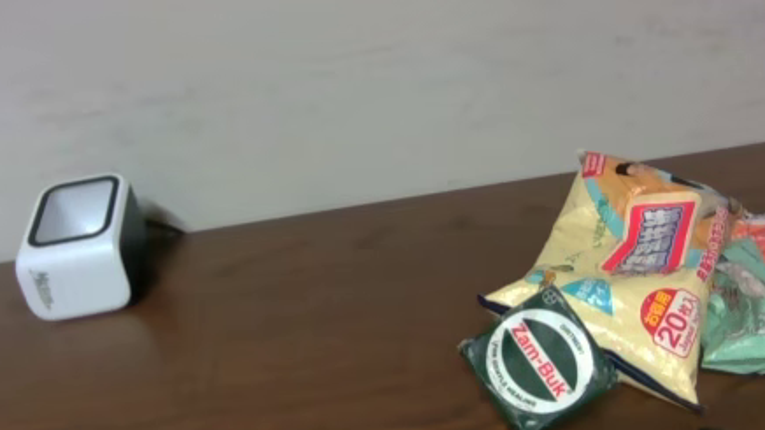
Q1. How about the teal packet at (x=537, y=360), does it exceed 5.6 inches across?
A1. No.

